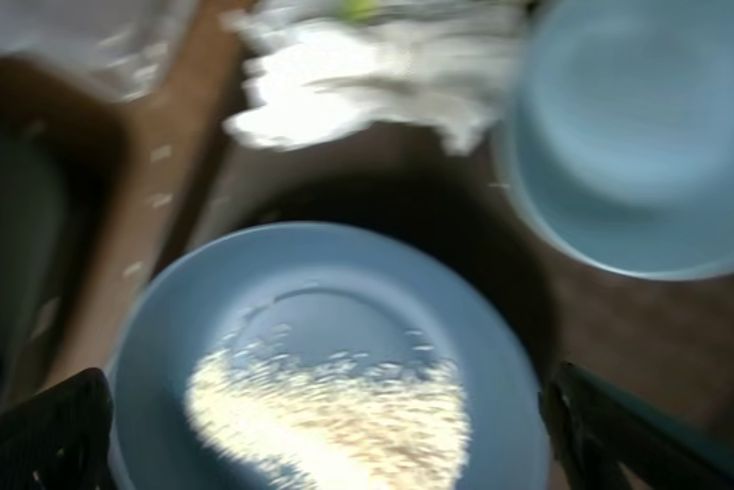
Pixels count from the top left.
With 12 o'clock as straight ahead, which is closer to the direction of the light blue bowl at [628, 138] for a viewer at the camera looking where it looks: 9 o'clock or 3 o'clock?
3 o'clock
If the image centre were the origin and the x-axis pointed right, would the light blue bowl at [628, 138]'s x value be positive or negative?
positive
